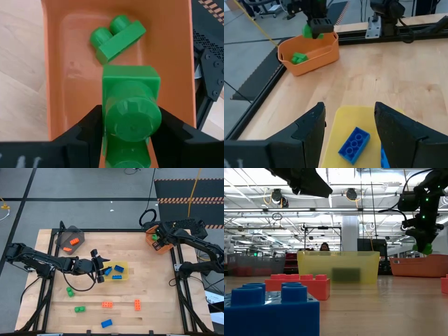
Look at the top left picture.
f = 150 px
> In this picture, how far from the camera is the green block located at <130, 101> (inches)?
2.6 inches.
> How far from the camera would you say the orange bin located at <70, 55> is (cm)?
18.4 centimeters.
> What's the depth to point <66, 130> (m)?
0.180 meters.
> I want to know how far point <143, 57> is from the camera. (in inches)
7.9 inches.
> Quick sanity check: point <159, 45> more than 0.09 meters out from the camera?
Yes.
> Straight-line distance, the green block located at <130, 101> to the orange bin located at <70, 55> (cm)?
13.8 centimeters.
